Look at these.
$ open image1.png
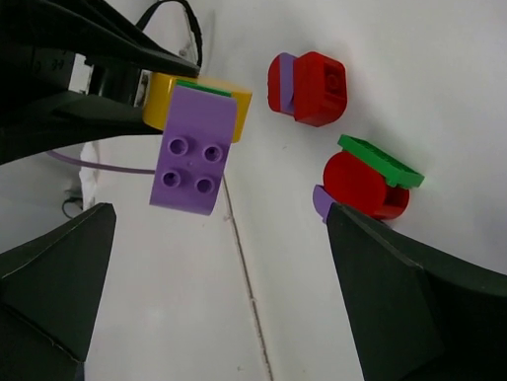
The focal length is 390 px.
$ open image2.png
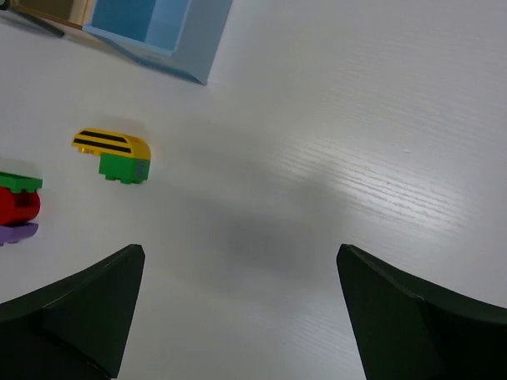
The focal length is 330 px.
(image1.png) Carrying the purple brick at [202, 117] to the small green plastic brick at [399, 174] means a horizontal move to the right in the frame.
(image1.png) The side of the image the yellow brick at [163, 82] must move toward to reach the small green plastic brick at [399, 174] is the right.
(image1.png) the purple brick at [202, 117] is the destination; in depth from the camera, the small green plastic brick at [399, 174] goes closer
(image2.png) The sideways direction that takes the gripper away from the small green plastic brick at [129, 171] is right.
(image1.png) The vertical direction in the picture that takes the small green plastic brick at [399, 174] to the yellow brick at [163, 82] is up.
